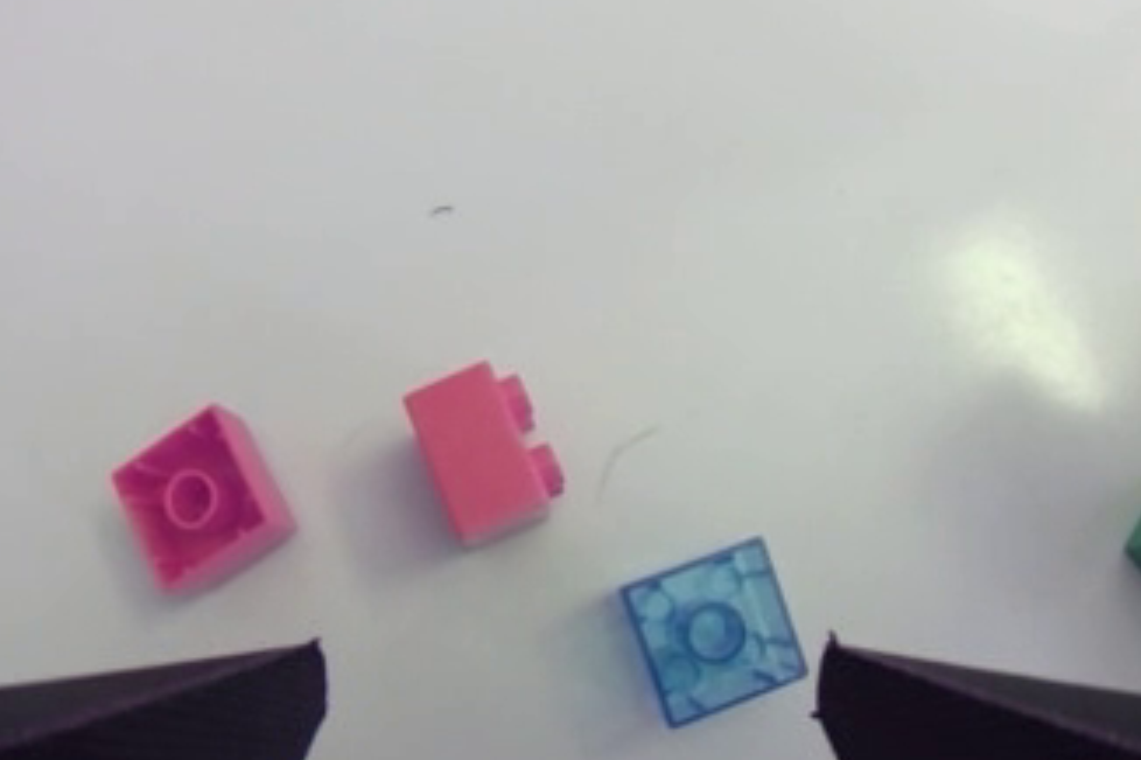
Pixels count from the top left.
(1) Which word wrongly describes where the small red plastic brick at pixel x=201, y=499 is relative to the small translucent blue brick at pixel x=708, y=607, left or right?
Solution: Right.
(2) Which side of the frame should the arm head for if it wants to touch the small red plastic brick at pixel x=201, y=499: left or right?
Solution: Left.
